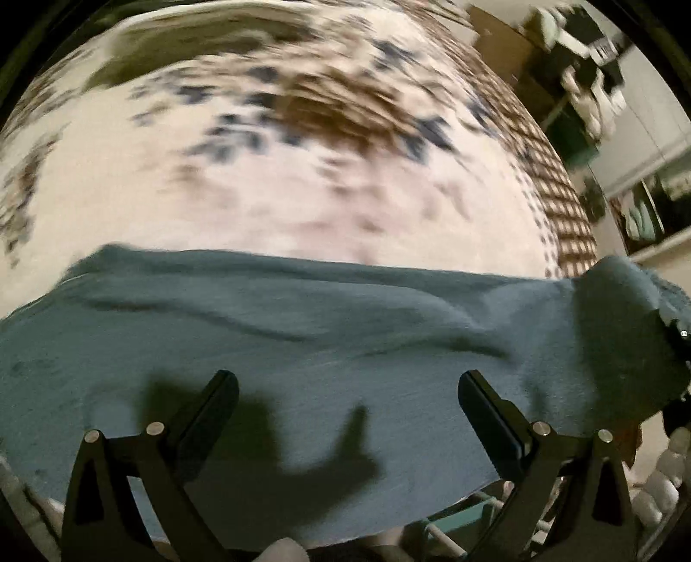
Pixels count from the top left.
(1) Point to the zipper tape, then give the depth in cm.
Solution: I can't spot any zipper tape.
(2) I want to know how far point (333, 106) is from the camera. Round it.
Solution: 21 cm
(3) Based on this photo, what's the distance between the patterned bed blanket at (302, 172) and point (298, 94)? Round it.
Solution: 11 cm
